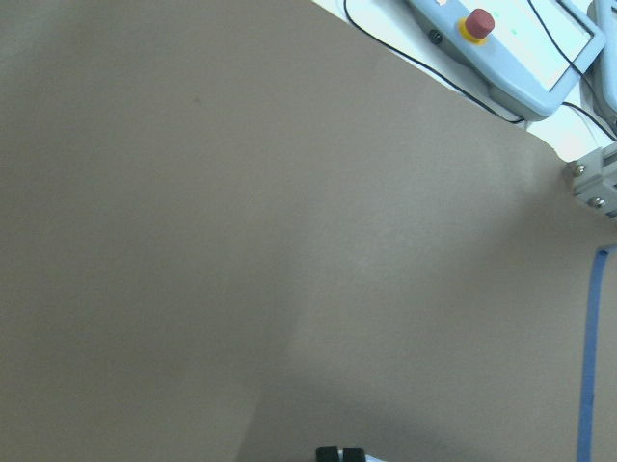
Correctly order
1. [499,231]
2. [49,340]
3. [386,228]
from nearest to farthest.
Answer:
[49,340], [386,228], [499,231]

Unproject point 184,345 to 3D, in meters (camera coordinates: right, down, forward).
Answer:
(-0.053, 0.047, 0.191)

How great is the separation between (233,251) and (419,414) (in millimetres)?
119

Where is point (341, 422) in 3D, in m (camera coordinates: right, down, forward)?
(0.015, 0.085, 0.202)

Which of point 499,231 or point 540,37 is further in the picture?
point 540,37

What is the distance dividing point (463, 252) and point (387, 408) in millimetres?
105

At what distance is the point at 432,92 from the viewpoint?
1.009 ft

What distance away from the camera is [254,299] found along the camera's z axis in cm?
21.0

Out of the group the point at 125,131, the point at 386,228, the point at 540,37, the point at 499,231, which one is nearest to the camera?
the point at 125,131

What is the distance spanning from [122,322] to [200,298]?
33 millimetres

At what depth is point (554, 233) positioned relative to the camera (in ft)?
0.992

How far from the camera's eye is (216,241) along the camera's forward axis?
0.699 feet

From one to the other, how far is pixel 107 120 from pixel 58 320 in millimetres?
96

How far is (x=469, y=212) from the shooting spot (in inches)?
11.05

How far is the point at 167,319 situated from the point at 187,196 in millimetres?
59

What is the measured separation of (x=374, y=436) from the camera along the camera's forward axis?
20.5 cm

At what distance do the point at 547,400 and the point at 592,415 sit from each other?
34mm

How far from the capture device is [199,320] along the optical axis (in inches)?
7.74

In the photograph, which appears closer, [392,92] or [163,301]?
[163,301]

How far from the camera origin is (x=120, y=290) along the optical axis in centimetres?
18.9

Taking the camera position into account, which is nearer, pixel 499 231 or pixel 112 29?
pixel 112 29

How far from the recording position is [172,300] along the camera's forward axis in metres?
0.196

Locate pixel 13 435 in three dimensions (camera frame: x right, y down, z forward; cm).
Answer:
(-10.5, 7.2, 15.8)
